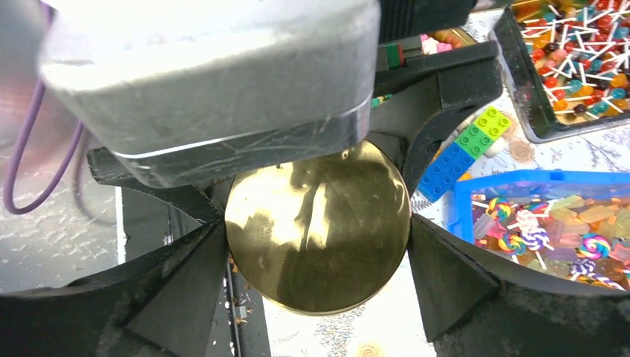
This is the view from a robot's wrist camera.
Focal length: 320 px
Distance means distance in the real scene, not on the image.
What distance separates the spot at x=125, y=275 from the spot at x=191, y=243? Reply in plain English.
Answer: My estimate is 0.029 meters.
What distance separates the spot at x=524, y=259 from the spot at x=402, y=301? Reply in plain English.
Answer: My estimate is 0.135 meters.
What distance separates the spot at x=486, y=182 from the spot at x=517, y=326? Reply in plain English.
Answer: My estimate is 0.281 meters.
